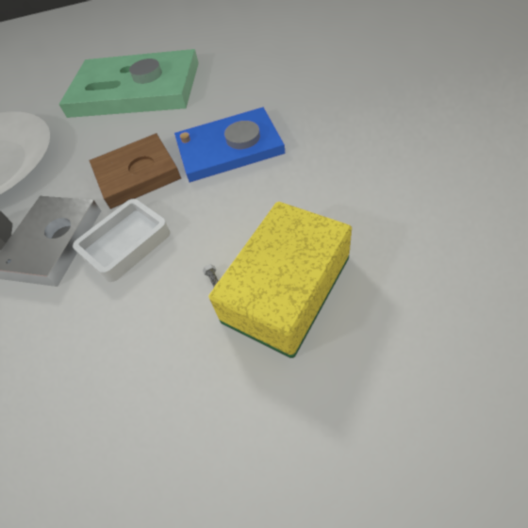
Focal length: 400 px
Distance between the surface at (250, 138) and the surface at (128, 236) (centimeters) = 15.3
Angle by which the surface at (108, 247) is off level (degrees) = 0
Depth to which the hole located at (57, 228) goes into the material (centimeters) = 1.2
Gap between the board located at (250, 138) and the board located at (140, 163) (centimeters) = 0.6
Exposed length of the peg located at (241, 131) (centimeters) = 0.8
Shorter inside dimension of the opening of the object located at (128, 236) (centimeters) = 4.3
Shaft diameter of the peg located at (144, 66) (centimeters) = 3.7
